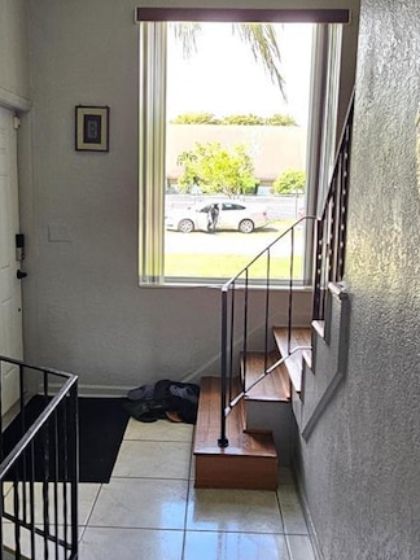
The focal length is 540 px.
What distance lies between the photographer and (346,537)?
72.2 inches

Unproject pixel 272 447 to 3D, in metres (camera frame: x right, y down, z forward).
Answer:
(0.34, 0.92, 2.97)

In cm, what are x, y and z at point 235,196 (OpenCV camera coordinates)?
(18, -61, 395)

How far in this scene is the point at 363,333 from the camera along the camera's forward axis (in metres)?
1.69

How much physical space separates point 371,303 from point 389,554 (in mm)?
666

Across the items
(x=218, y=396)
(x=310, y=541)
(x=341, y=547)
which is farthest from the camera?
(x=218, y=396)

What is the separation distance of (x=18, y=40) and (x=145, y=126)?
986 millimetres

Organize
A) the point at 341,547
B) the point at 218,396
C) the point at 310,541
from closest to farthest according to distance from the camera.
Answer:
the point at 341,547 → the point at 310,541 → the point at 218,396

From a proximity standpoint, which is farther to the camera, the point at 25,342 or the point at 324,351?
the point at 25,342

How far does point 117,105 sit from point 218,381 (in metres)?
2.09

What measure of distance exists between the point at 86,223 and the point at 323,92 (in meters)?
1.91

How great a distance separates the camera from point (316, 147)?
385cm

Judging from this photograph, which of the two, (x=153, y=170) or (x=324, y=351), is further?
(x=153, y=170)

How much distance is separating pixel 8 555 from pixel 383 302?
1875 mm

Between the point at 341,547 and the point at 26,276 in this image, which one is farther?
the point at 26,276

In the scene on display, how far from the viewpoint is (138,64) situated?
3.73 m

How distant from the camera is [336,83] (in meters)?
3.70

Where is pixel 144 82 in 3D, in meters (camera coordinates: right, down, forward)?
(-0.46, -1.39, 3.79)

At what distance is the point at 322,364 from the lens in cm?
220

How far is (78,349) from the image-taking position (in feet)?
13.1

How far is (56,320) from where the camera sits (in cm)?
398

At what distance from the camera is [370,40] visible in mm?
1728

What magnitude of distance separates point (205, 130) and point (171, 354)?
1654 mm
